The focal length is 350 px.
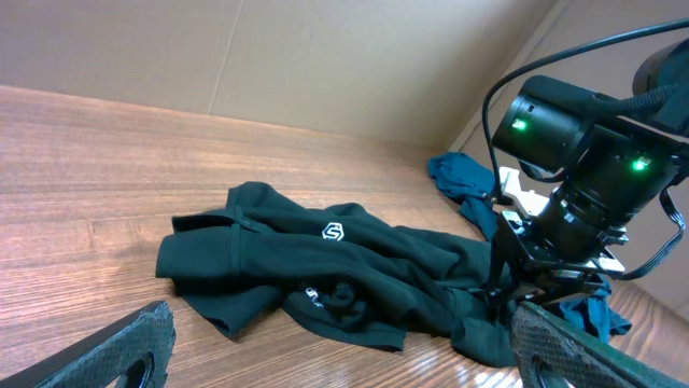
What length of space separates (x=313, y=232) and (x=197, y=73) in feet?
1.233

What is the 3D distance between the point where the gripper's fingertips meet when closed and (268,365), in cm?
21.2

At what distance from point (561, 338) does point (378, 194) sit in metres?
0.553

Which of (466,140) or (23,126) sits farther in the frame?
(466,140)

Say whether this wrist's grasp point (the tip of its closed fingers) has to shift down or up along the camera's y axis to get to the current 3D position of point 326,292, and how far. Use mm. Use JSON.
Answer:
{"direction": "down", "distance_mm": 53}

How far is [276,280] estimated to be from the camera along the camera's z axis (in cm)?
30.1

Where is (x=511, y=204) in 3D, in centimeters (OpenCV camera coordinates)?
(18.0, 1.0, 37.5)

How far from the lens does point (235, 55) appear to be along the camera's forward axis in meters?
0.581

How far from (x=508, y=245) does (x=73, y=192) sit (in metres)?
0.426

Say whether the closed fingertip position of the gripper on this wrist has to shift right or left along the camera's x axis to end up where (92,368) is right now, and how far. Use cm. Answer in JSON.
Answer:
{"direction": "left", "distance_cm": 4.7}

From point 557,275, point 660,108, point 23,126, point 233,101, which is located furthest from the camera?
point 233,101

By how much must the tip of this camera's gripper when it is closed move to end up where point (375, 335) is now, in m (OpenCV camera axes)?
(0.029, 0.098, 0.231)

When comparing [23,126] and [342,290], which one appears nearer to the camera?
[342,290]

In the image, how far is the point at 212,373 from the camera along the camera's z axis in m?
0.251

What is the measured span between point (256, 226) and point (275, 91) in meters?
0.396

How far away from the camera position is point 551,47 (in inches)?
34.46

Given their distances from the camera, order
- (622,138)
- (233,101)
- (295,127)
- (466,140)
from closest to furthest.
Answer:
(622,138)
(233,101)
(295,127)
(466,140)

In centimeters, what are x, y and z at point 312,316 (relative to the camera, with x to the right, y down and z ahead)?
(-2.9, 10.8, 31.1)

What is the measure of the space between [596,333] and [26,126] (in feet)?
2.547

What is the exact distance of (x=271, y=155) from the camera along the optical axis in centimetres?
58.5

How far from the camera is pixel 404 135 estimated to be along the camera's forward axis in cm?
94.6

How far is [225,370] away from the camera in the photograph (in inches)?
10.12

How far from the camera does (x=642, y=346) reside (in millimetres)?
543

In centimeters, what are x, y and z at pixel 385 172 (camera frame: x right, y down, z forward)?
(8.5, -4.5, 72.8)

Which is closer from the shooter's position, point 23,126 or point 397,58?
point 23,126

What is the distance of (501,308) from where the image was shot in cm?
37.5

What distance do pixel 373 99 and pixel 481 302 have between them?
54.2 cm
